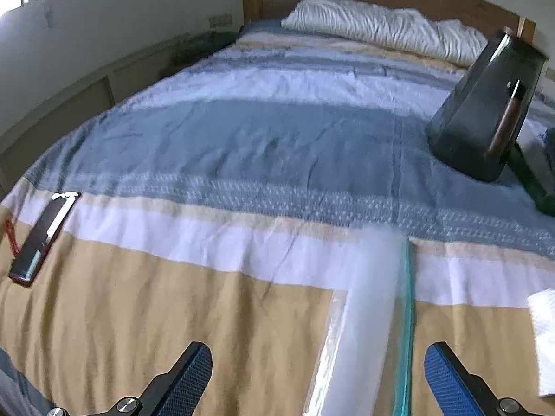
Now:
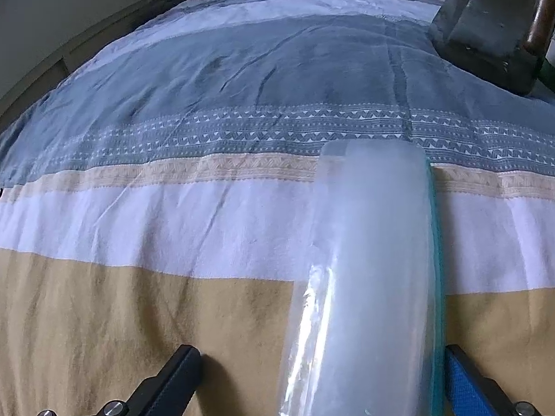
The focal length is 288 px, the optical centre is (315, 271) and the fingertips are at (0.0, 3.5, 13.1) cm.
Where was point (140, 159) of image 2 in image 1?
[232, 208]
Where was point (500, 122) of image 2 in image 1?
[456, 210]
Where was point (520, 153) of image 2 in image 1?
[463, 230]
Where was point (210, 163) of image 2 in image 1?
[282, 222]
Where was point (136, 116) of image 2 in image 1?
[220, 173]
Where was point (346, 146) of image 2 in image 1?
[362, 227]
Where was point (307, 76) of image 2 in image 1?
[339, 169]
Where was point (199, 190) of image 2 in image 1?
[277, 237]
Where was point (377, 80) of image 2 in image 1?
[382, 178]
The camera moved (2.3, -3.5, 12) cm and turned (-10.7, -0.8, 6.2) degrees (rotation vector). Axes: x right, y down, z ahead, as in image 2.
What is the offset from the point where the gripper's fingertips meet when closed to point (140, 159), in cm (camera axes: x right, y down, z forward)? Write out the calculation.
In image 1: (232, 208)
Lens distortion: too large to triangulate
Depth ≈ 15.5 cm
Right of the camera ≈ -11.6 cm
Down from the camera ≈ -7.4 cm
Offset = (right, down, depth) - fingertips = (-11.6, -7.4, 15.5) - (0.0, 3.5, 13.1) = (-11.6, -10.9, 2.4) cm
Between the fingers? no
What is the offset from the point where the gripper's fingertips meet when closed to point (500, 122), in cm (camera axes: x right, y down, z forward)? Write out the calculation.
In image 1: (456, 210)
Lens distortion: too large to triangulate
Depth ≈ 15.5 cm
Right of the camera ≈ 13.4 cm
Down from the camera ≈ -10.7 cm
Offset = (right, down, depth) - fingertips = (13.4, -10.7, 15.5) - (0.0, 3.5, 13.1) = (13.4, -14.2, 2.4) cm
Between the fingers? no
